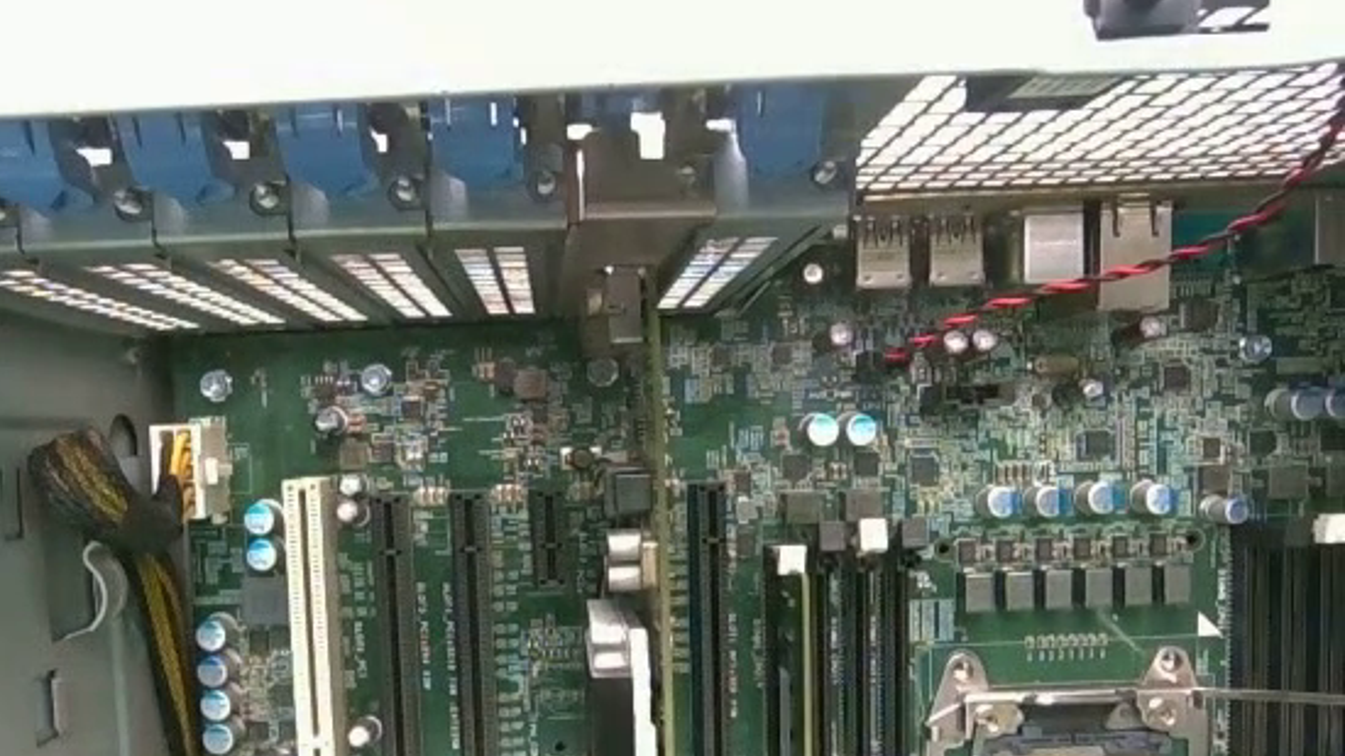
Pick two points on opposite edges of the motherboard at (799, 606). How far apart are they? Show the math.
Physical size ≈ 27.9 cm
Opposite edges: (195, 584), (1250, 623)
Apparent size = √((1250 - 195)² + (623 - 584)²) = 1056 px
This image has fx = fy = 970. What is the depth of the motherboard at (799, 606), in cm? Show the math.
Depth = focal length · physical size / apparent size = 970 · 27.9 / 1056 = 25.6 cm
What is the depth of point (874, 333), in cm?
24.7
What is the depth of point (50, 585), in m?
0.197
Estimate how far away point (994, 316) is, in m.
0.244
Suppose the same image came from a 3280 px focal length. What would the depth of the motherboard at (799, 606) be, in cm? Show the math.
Depth = focal length · physical size / apparent size = 3280 · 27.9 / 1056 = 86.7 cm
